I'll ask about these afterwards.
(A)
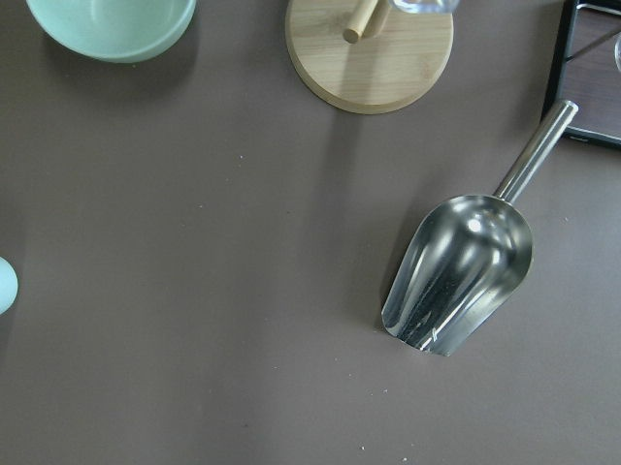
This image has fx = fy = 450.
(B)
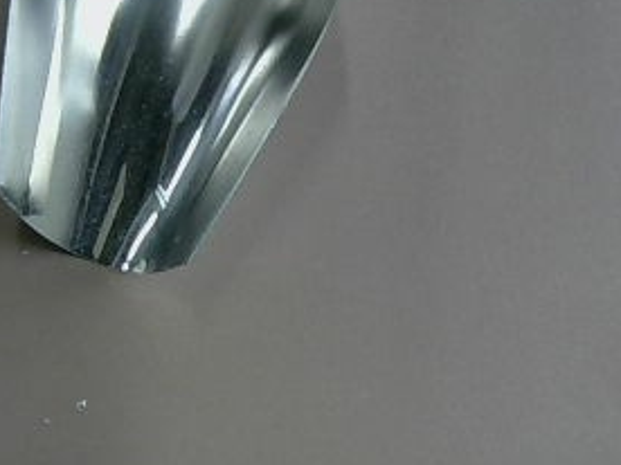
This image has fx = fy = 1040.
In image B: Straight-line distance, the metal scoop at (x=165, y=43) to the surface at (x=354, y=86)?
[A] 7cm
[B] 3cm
[A]
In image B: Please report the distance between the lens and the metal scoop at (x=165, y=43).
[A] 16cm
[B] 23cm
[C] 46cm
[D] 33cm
[D]
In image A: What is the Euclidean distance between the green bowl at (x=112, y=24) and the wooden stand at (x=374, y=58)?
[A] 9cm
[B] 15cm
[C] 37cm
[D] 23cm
[D]
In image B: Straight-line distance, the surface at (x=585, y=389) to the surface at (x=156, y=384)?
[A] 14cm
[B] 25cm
[A]
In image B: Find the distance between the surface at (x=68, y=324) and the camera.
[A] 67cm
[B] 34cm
[B]
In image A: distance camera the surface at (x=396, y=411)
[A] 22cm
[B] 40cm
[B]
